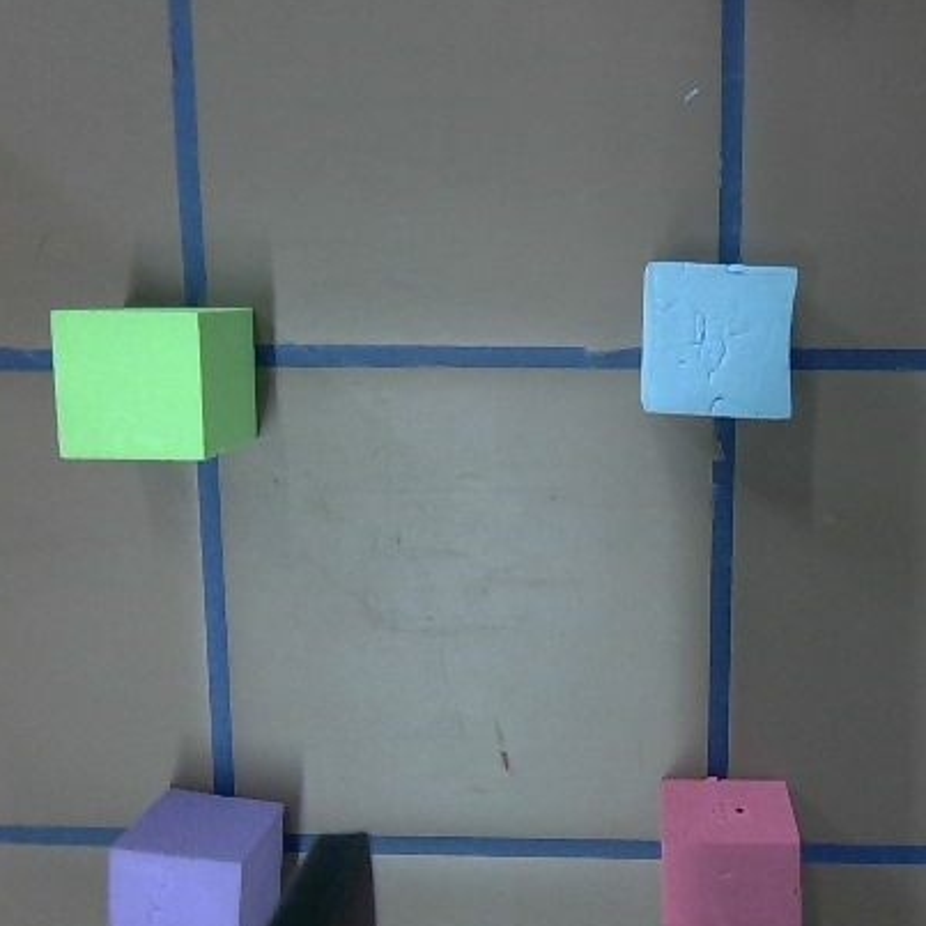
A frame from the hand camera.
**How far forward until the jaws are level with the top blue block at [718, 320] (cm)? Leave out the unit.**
27.3

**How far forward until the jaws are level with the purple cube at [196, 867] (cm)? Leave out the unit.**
28.5

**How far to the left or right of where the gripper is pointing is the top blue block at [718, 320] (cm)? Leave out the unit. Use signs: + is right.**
2.9

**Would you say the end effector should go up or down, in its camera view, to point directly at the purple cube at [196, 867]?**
down

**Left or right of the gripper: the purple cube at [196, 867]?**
left

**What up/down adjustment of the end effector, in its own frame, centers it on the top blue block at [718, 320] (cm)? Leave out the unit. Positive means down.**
-8.6

